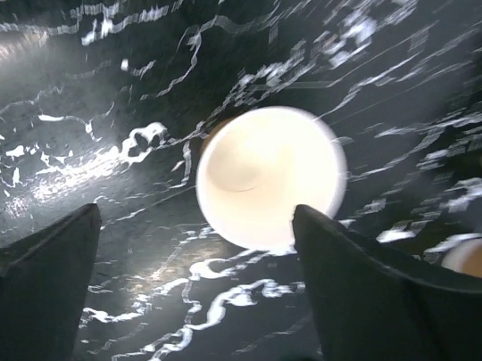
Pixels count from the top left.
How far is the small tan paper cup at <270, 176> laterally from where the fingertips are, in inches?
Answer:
2.5 inches right.
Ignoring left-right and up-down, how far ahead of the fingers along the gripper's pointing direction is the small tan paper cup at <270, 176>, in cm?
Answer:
10.6 centimeters.
